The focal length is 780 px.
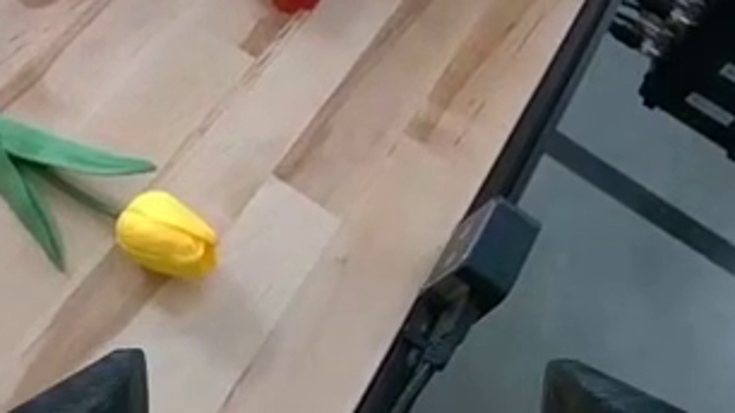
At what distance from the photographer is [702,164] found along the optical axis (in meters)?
1.759

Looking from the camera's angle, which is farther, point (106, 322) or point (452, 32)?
point (452, 32)

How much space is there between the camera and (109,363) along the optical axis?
0.309 feet

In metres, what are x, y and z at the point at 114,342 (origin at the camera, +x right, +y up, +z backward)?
(-0.111, -0.059, -0.329)

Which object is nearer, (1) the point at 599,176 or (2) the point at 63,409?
(2) the point at 63,409

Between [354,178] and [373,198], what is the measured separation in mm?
14

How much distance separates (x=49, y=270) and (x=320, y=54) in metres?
0.195

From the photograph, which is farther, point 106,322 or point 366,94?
point 366,94

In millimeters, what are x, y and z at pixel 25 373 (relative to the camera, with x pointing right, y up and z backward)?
(-144, -70, -309)

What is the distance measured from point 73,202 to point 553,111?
0.929 feet

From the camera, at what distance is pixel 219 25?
1.411ft

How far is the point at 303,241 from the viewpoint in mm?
383

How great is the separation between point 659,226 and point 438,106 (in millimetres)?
1305

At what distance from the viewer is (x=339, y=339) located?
365 millimetres

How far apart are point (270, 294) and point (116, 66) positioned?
14.5cm

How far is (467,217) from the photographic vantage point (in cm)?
42.1

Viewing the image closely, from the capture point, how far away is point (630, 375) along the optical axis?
144.1cm

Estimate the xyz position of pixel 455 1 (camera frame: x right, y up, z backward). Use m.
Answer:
(0.052, 0.126, -0.498)

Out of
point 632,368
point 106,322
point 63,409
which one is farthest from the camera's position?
point 632,368

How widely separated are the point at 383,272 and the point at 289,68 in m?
0.127

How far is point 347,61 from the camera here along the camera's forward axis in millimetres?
446

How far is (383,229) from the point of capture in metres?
0.401

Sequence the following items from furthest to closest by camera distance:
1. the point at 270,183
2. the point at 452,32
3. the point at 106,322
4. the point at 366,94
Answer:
1. the point at 452,32
2. the point at 366,94
3. the point at 270,183
4. the point at 106,322
